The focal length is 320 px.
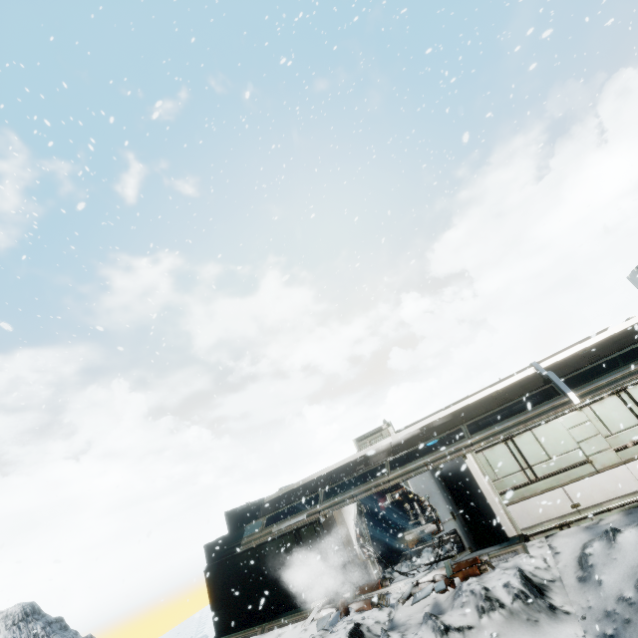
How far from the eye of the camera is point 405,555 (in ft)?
50.4

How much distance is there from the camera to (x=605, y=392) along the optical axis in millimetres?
10258

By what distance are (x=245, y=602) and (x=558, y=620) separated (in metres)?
12.9

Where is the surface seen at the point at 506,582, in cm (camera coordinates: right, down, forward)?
(463, 650, 787)

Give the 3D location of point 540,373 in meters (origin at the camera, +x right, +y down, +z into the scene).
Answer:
(9.07, 2.22, 13.04)

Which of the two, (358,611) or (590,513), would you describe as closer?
(590,513)

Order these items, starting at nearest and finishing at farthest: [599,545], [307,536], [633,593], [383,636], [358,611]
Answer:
[633,593]
[599,545]
[383,636]
[358,611]
[307,536]

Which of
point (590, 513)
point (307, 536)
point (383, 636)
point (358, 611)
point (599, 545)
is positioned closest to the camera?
point (599, 545)

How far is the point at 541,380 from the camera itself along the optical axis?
12.9m

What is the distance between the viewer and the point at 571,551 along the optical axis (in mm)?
8719

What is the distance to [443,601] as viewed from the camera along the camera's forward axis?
30.2 feet

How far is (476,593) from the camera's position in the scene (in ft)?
26.2

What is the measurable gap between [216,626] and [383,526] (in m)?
11.1

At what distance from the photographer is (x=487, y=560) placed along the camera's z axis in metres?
9.36

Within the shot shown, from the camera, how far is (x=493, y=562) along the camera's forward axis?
9805 millimetres

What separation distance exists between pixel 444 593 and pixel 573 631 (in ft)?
12.4

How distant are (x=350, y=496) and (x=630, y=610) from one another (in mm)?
9018

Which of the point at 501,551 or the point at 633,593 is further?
the point at 501,551

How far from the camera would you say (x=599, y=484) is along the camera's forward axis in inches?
379

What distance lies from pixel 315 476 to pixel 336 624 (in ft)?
23.7

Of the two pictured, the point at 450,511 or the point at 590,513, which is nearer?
the point at 590,513

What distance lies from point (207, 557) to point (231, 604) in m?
2.49

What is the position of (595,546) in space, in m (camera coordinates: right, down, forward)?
(6.90, 5.68, 7.96)
